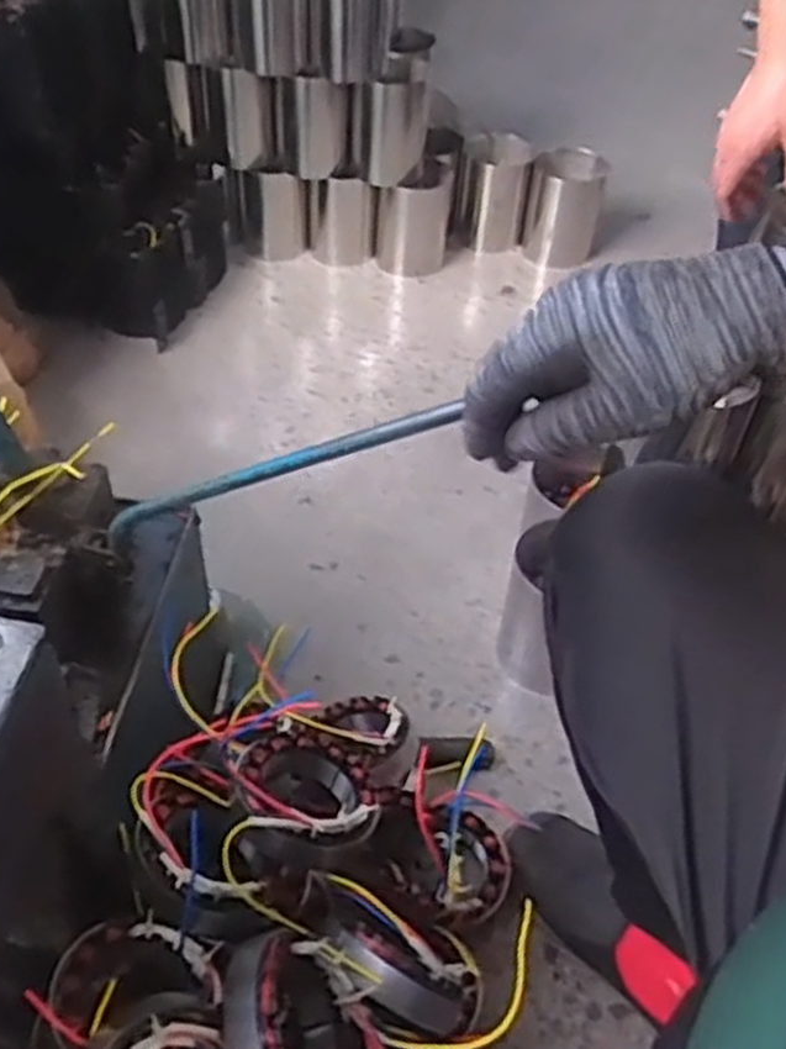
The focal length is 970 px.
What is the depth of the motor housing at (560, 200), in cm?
164.1
